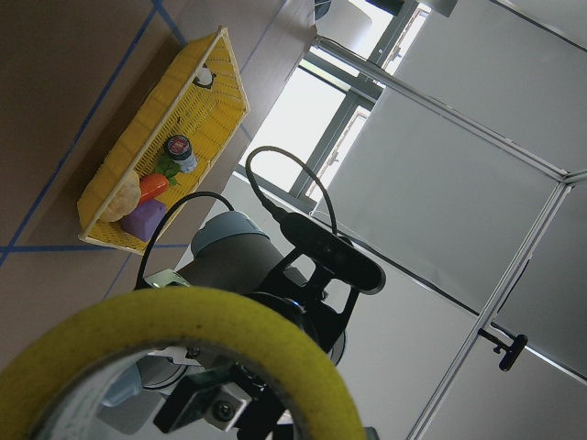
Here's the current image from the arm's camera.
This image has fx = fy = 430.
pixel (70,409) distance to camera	4in.
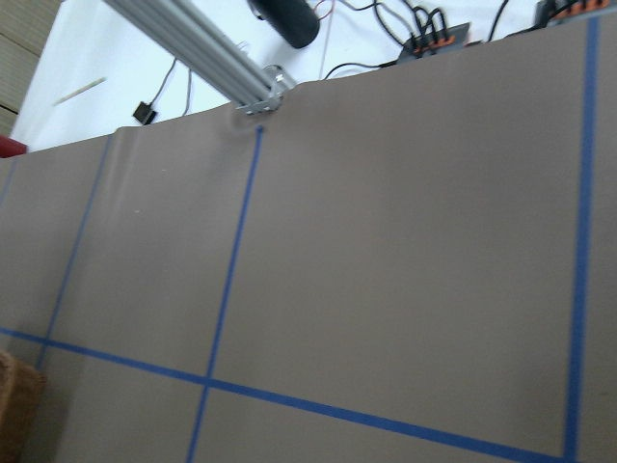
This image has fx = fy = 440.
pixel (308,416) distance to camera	17in.
